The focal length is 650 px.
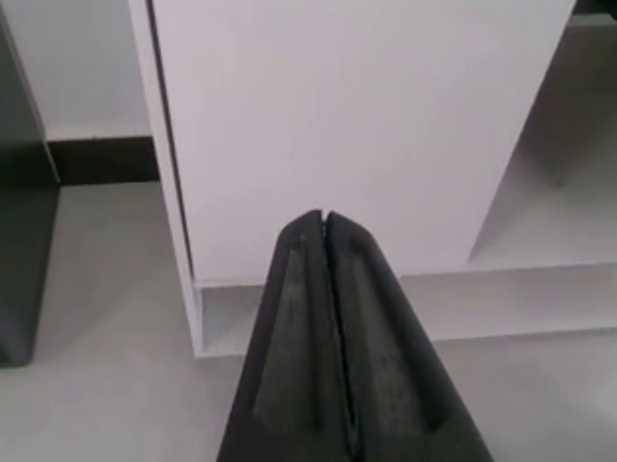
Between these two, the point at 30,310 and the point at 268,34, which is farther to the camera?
the point at 30,310

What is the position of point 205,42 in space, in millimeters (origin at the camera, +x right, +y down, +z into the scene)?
(-41, -74, 258)

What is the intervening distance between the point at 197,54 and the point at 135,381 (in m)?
0.264

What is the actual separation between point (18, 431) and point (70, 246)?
0.153m

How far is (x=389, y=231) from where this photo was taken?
367mm

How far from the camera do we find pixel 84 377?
0.442m

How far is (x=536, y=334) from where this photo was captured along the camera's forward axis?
1.622 feet

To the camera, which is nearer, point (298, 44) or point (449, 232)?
point (298, 44)

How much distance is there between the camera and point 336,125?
30.2 cm

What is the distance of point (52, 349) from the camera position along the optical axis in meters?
0.453

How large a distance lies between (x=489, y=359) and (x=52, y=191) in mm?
368

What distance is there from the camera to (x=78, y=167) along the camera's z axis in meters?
0.538

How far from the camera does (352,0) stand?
254mm

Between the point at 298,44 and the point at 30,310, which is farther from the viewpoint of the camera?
the point at 30,310

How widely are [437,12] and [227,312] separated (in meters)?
0.269

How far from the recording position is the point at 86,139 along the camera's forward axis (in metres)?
0.523

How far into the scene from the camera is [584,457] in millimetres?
440

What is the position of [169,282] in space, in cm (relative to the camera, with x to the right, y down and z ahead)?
(-10.8, 4.0, 49.9)

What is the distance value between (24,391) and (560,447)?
0.369 metres

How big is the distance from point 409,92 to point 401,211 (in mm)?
81

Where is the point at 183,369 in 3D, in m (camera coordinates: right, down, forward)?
(-0.089, 0.099, 0.452)
